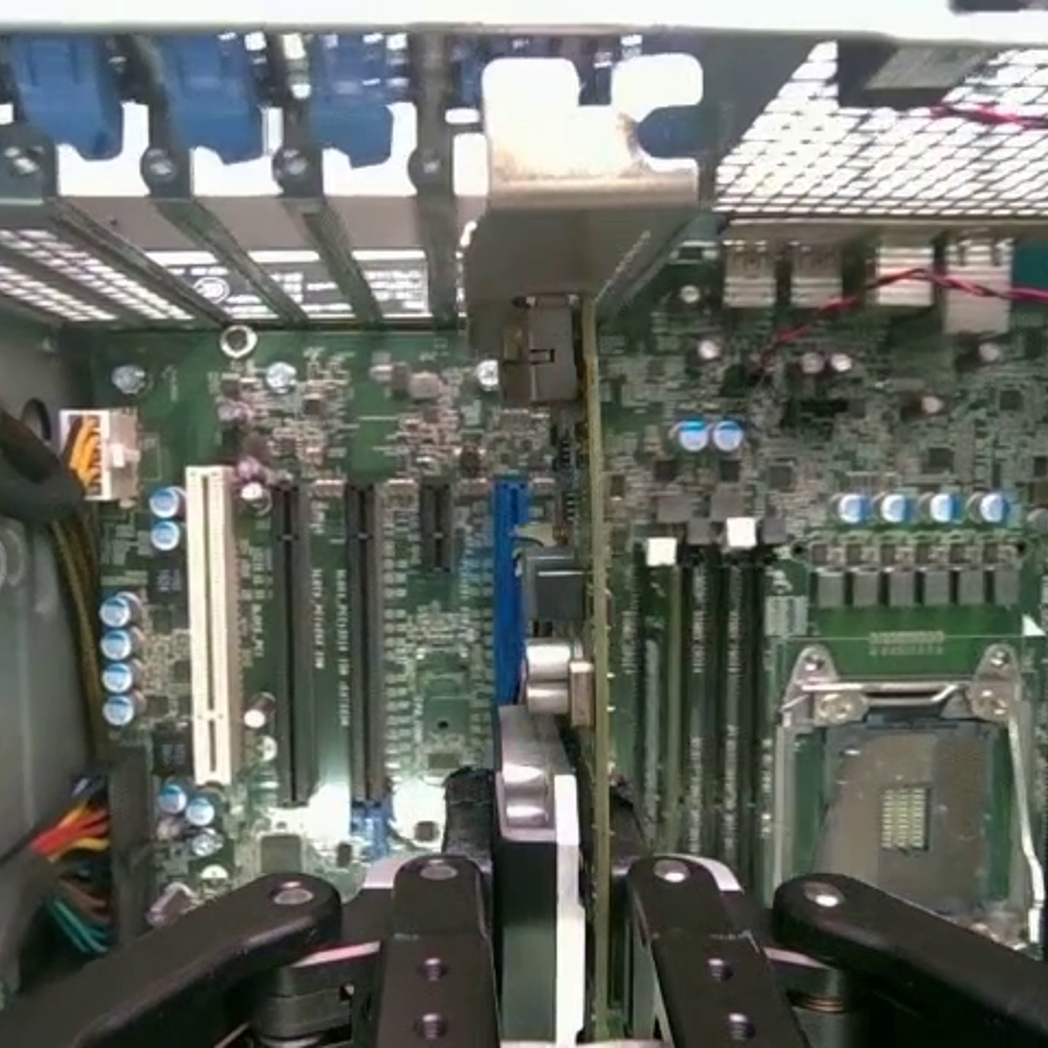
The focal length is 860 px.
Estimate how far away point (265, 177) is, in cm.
13.2
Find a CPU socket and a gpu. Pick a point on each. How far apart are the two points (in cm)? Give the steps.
CPU socket: pixel (911, 789), depth ≈ 25.1 cm
Gpu: pixel (540, 841), depth ≈ 11.5 cm
Offset across the image ≈ 12.2 cm
Depth offset = 25.1 − 11.5 = 13.6 cm
Distance = √(offset across the image² + depth offset²) = √(12.2² + 13.6²) = 18.3 cm
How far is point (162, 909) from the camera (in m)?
0.237
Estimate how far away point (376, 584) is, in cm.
23.8
